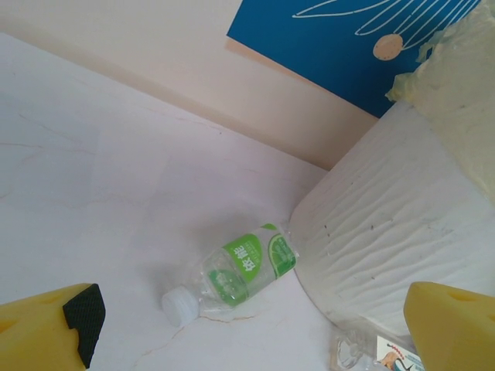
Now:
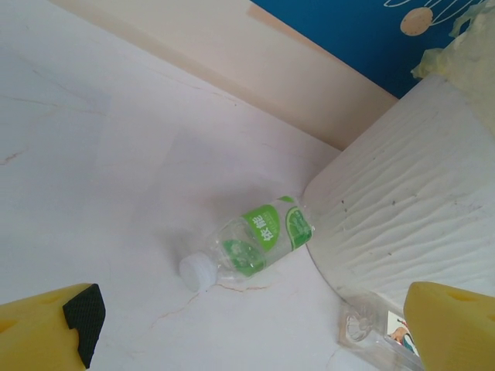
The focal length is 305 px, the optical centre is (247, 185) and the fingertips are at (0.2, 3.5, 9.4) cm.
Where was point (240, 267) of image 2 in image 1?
[225, 298]
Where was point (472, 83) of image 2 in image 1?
[434, 110]
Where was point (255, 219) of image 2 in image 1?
[237, 249]
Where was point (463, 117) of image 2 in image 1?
[429, 142]
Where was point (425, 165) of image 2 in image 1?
[398, 189]
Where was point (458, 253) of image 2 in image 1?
[437, 276]
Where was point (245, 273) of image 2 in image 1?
[230, 304]
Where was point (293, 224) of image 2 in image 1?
[276, 252]
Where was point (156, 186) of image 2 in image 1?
[141, 220]
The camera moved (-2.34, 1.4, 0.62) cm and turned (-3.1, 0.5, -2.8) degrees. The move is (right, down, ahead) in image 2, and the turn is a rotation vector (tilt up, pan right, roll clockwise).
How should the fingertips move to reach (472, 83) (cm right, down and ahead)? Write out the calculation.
In image 1: (434, 110)
Lens distortion: small
Corrected for the turn = (434, 110) rotated by (3.1, -0.5, 2.8) degrees = (437, 102)
Shift in x = 437 - 472 = -35 px
Pixels from centre = 437 - 247 = 190 px
Depth = (focal length * move right - pixels from centre * move ahead) / shift = (305 * (-2.34) - 190 * 0.62) / (-35) = (-713.7 - 117.8) / (-35) = -831.5 / (-35) = 23.8 cm
Right of the camera ≈ 17.7 cm
Down from the camera ≈ -8.1 cm
From the fingertips = (right, down, depth) - fingertips = (17.7, -8.1, 23.8) - (0.2, 3.5, 9.4) = (17.5, -11.6, 14.4) cm
If I closed now, would that point be between the fingertips? no
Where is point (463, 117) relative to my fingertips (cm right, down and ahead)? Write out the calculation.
In image 1: (429, 142)
Lens distortion: small
Corrected for the turn = (429, 142) rotated by (3.1, -0.5, 2.8) degrees = (429, 134)
Shift in x = 429 - 463 = -34 px
Pixels from centre = 429 - 247 = 182 px
Depth = (focal length * move right - pixels from centre * move ahead) / shift = (305 * (-2.34) - 182 * 0.62) / (-34) = (-713.7 - 112.84) / (-34) = -826.54 / (-34) = 24.3 cm
Right of the camera ≈ 17.4 cm
Down from the camera ≈ -5.5 cm
From the fingertips = (right, down, depth) - fingertips = (17.4, -5.5, 24.3) - (0.2, 3.5, 9.4) = (17.2, -9.0, 14.9) cm
If I closed now, would that point be between the fingertips? no
